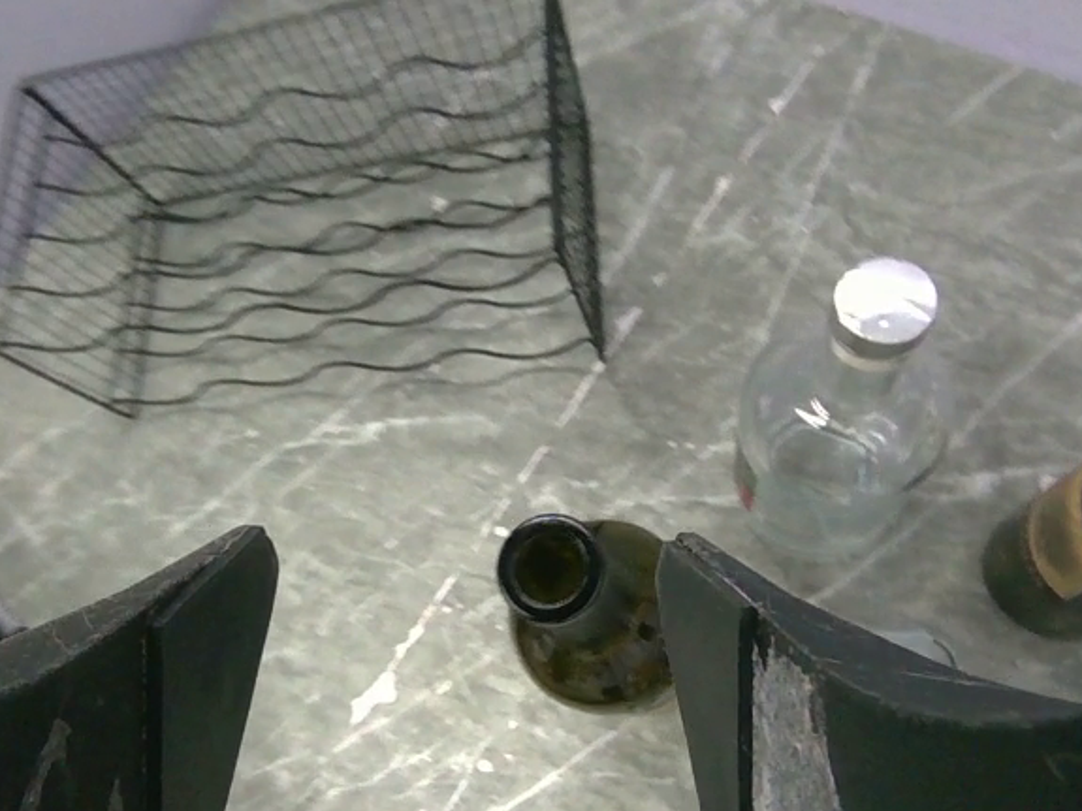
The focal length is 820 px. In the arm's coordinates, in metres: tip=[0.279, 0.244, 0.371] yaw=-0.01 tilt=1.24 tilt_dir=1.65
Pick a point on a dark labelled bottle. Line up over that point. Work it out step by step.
Dark labelled bottle: pixel (578, 565)
Where the gripper would land: (539, 610)
Error right in the image ≈ 0.010 m
Error up in the image ≈ 0.012 m
Image right, in the arm's axes = (cos(yaw), sin(yaw)) = (cos(-0.01), sin(-0.01)) = (1.000, -0.010)
Image up, in the arm's axes = (-sin(yaw), cos(yaw)) = (0.010, 1.000)
Move = error right × image right + error up × image up = 0.010 × (1.000, -0.010) + 0.012 × (0.010, 1.000) = (0.010, 0.012) m
Goal = tip + move = (0.279, 0.244) + (0.010, 0.012) = (0.289, 0.256) m
Length of the move = √(0.010² + 0.012²) = 0.016 m
Lined up already (within 0.02 m)? 0.016 < 0.02, so yes
